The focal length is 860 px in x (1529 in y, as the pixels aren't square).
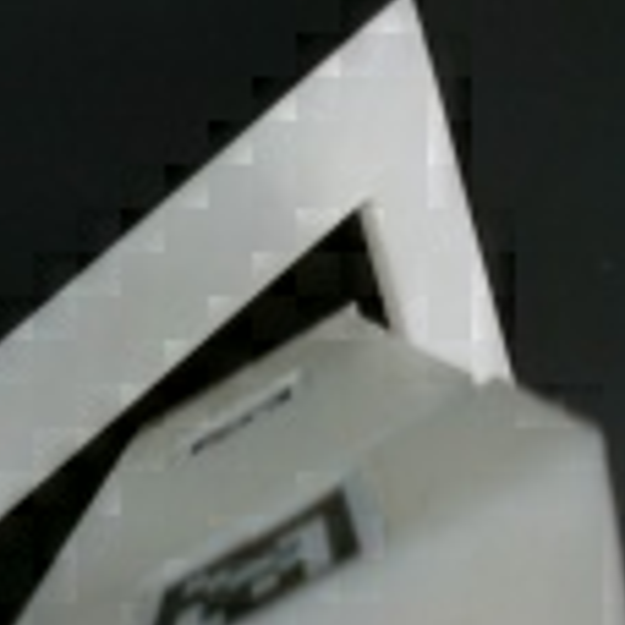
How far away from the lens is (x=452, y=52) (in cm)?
23.4

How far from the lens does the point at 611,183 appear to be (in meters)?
0.238

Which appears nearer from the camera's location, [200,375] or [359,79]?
[359,79]

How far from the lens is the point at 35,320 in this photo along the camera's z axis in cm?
19.9

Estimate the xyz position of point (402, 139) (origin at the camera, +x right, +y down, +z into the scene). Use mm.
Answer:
(21, -23, 206)

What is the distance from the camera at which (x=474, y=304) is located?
207 millimetres

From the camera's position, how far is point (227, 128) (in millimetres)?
231

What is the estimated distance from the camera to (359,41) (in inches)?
8.05

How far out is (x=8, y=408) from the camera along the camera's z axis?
19.9 cm

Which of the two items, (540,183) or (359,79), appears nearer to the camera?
(359,79)

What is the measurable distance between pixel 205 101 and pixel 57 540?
7.7 centimetres

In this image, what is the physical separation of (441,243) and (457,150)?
0.033 m

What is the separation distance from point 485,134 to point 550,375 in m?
0.041

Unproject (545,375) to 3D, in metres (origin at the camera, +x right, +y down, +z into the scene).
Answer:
(0.064, 0.010, 0.237)

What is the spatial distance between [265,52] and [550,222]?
8.1 cm

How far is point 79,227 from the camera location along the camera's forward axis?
229 millimetres

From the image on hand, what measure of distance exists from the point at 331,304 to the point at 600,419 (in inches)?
3.02

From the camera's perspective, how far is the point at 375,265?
0.232 meters

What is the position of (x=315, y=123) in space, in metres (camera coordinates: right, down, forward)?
(0.001, -0.025, 0.204)
